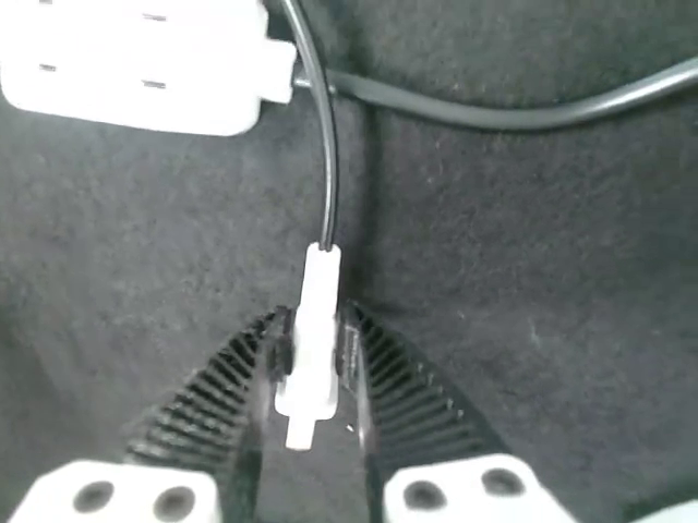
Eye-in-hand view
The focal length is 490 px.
3D dist the small white two-prong plug at (310, 381) to the surface at (472, 67):
80 millimetres.
camera-to-white outlet block at (142, 61) distance:
98 millimetres.
the surface at (507, 296) distance from viewpoint:
121 millimetres.
